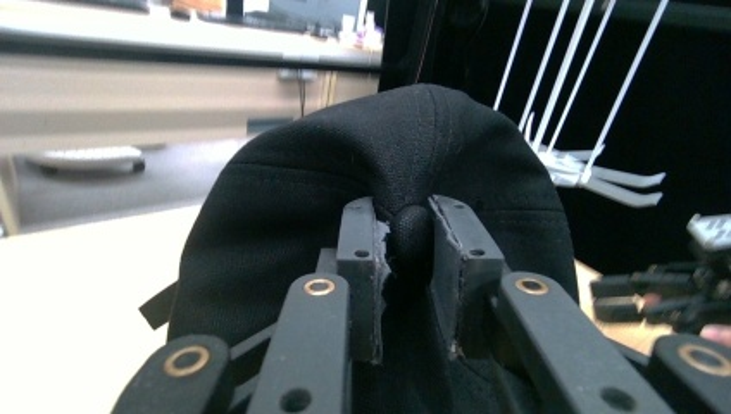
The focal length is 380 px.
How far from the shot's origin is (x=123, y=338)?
0.329 meters

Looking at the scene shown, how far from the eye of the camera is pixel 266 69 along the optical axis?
1.187 m

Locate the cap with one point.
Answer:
(406, 156)

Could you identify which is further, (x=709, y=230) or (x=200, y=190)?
(x=200, y=190)

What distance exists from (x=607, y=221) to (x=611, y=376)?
1220 mm

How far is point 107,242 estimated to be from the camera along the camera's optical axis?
44.0cm

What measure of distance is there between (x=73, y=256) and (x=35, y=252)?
0.038 meters

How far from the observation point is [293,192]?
12.3 centimetres

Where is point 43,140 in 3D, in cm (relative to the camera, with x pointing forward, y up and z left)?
(117.1, 21.1, 101.6)

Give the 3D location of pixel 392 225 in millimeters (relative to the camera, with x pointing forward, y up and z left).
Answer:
(109, -5, -8)

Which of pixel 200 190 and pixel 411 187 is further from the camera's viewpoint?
pixel 200 190

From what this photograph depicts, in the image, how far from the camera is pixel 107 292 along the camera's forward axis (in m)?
0.372

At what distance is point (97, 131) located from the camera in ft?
4.077

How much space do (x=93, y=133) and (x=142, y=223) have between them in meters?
1.011

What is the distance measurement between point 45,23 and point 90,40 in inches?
5.43

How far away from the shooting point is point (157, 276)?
1.322ft

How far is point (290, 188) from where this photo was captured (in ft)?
0.403

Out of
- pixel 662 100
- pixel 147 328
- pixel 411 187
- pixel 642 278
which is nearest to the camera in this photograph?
pixel 411 187
